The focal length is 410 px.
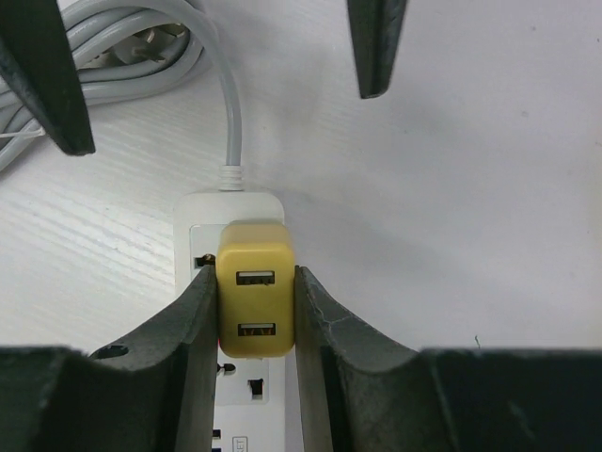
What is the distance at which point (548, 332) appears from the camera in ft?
0.753

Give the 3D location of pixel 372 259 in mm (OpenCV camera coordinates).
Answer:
(37, 18, 220)

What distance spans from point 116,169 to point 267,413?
14.4cm

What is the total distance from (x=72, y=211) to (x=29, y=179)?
2.9 cm

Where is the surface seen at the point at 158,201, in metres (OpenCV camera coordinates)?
(-0.076, -0.013, 0.210)

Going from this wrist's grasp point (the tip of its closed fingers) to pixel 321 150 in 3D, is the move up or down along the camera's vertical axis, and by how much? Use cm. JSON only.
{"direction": "up", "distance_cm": 5.7}

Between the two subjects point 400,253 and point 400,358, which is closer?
point 400,358

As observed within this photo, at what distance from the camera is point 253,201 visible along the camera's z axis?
0.568 feet

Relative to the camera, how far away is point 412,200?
22.0 centimetres

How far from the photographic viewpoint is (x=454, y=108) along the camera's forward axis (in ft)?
0.721

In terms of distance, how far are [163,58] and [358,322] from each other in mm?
174

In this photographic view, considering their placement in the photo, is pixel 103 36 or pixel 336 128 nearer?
pixel 103 36

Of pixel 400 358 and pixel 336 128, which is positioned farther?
pixel 336 128

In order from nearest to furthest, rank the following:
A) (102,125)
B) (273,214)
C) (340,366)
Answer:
(340,366), (273,214), (102,125)

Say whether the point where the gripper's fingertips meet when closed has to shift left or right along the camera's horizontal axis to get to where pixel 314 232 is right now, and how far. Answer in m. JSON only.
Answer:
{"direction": "right", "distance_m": 0.023}

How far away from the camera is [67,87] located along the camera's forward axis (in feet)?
0.338

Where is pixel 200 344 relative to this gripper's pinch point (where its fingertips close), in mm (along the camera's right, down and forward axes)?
(-4, 7, -66)

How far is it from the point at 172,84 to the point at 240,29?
0.045m

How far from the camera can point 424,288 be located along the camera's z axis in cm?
22.3

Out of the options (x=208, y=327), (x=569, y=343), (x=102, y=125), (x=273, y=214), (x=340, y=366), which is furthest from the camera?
(x=569, y=343)

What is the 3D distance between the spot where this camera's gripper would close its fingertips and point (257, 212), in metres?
0.034

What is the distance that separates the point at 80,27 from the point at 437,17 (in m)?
0.177

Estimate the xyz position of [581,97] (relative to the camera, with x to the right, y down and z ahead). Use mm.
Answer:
(145, -67, 225)

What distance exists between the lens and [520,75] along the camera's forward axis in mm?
222

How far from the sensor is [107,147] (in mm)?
206

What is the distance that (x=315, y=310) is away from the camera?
0.326ft

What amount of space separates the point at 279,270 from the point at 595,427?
0.102 m
